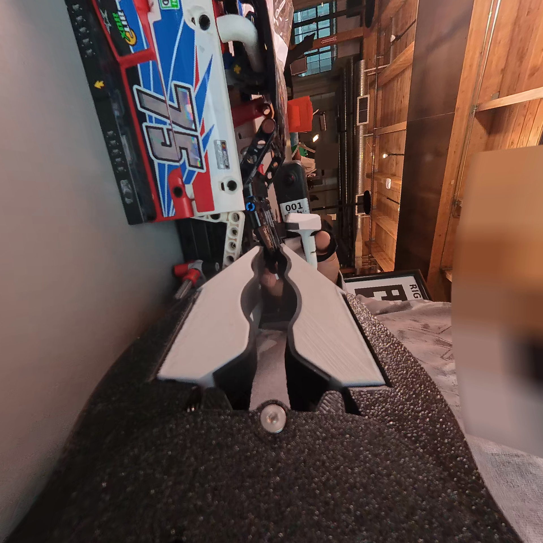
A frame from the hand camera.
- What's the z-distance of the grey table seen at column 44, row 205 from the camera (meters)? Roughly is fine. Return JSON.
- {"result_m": 0.07}
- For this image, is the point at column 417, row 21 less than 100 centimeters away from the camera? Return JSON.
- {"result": false}
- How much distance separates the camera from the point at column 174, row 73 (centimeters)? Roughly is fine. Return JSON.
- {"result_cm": 10}
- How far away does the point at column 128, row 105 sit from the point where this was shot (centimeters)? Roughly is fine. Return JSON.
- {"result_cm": 9}
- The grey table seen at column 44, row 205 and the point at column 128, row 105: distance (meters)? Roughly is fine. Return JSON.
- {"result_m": 0.05}
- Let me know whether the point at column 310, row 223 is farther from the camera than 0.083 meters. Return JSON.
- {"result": true}
